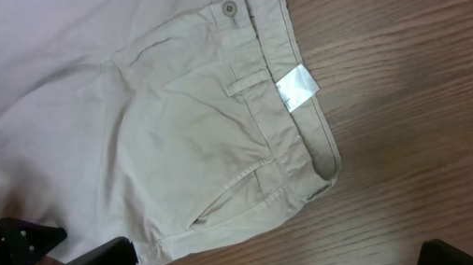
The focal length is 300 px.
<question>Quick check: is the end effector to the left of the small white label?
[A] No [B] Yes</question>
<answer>B</answer>
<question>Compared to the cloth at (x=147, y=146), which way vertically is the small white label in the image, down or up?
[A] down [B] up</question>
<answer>B</answer>
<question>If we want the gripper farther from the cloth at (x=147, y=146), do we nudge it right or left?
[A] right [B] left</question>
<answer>A</answer>
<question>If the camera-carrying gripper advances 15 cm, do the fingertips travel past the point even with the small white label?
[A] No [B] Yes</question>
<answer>A</answer>
